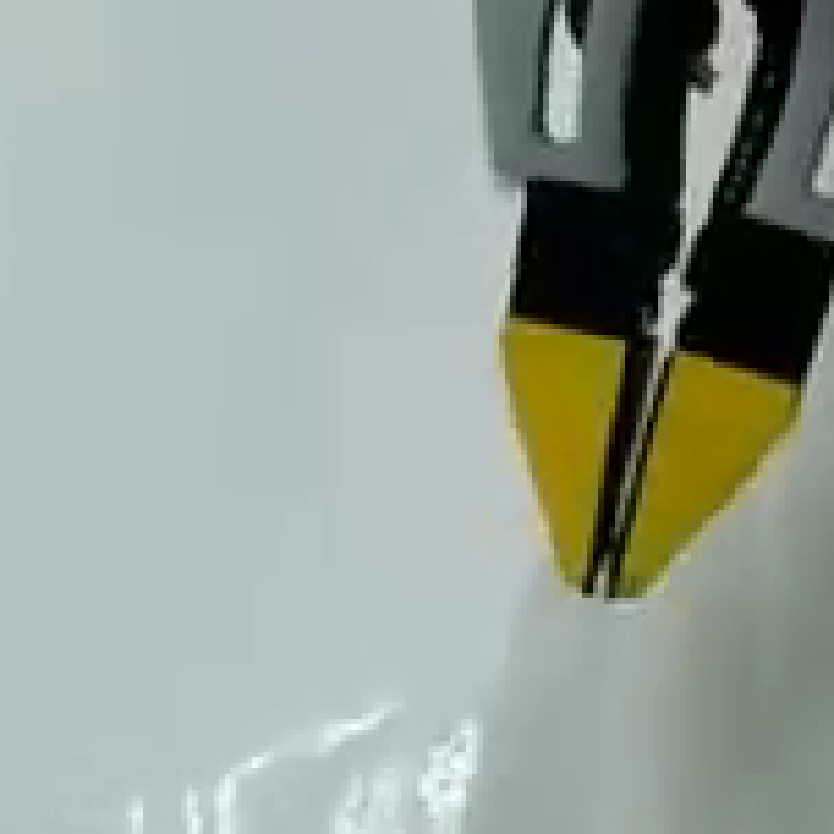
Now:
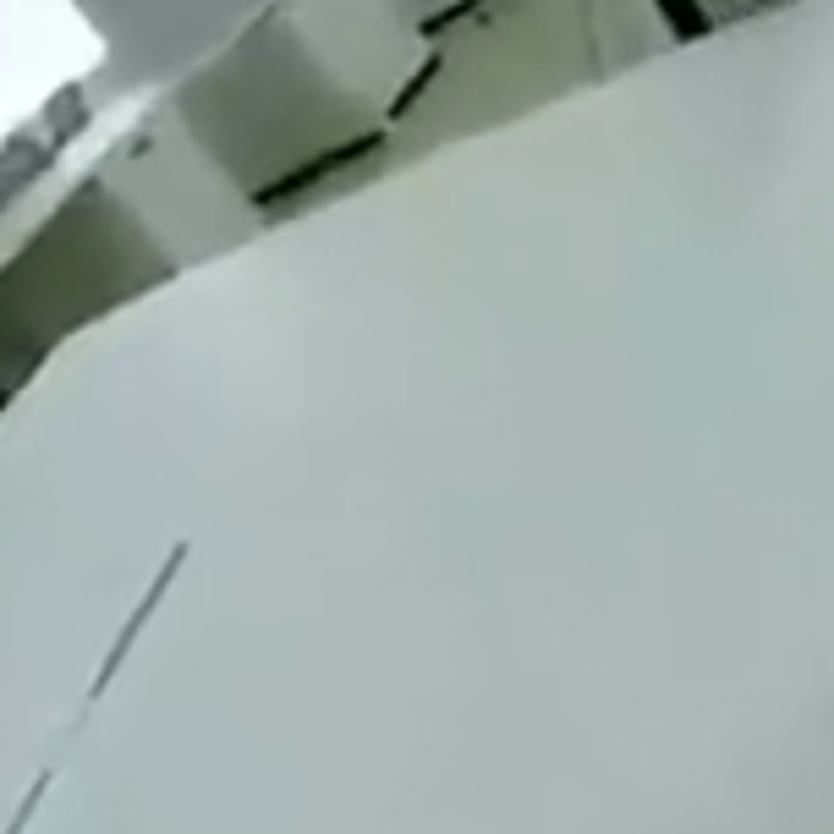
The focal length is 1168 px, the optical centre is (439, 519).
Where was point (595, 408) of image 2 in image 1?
[179, 130]
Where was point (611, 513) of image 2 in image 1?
[180, 218]
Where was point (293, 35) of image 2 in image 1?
out of view
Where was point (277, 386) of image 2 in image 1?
out of view
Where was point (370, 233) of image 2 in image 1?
out of view
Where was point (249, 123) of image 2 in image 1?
out of view
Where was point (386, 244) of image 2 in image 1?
out of view
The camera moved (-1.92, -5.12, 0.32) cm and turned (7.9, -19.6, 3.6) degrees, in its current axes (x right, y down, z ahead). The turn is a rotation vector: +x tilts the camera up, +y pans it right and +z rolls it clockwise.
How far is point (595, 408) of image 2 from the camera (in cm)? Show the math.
In image 1: (179, 130)
Lens distortion: too large to triangulate
Estimated depth ≈ 52.1 cm
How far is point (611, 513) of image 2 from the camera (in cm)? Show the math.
In image 1: (180, 218)
Lens distortion: too large to triangulate
Estimated depth ≈ 45.9 cm
